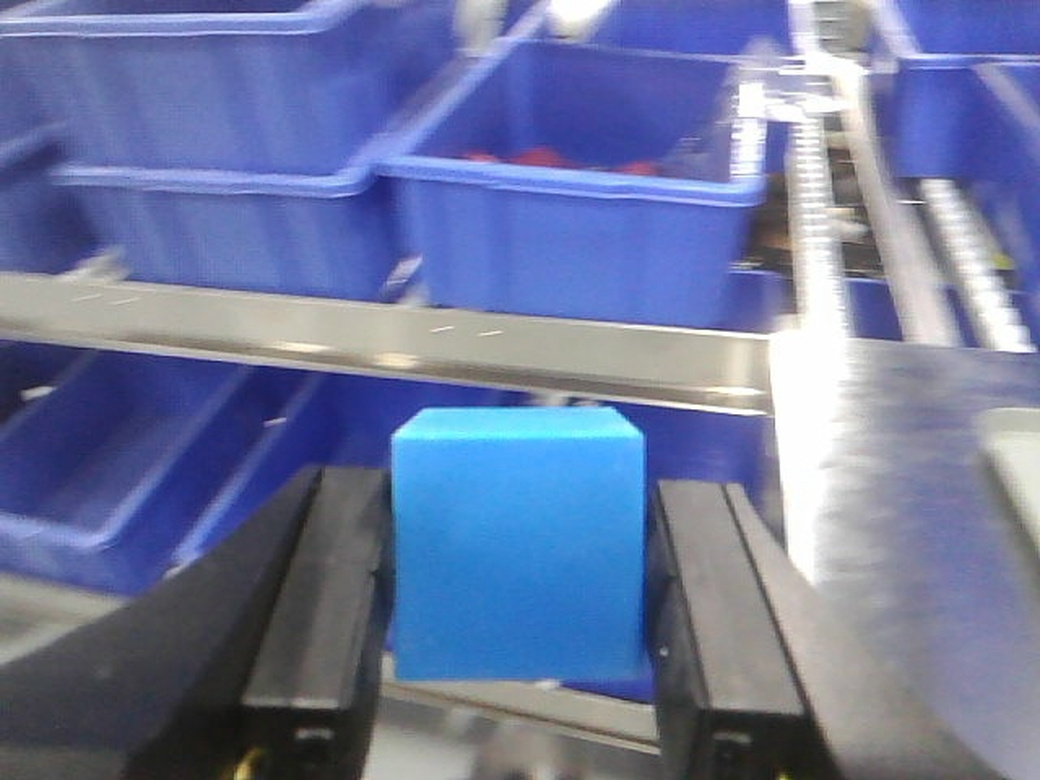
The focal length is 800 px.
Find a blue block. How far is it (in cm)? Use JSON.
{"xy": [517, 559], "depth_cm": 11.1}
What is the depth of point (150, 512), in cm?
109.1
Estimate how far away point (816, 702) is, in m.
0.07
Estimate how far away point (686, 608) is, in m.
0.09
